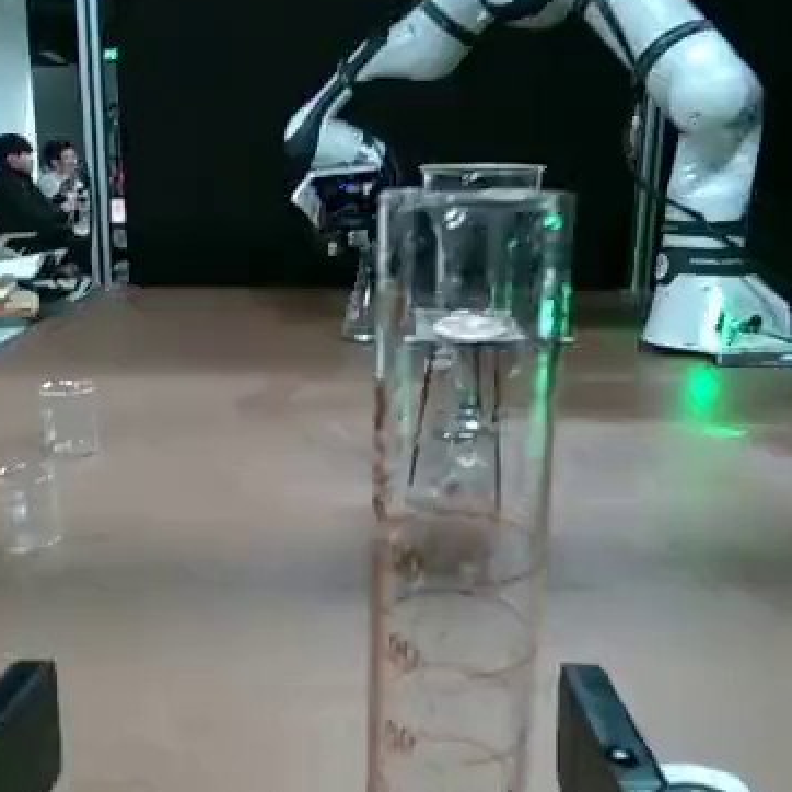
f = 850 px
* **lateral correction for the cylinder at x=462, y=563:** right
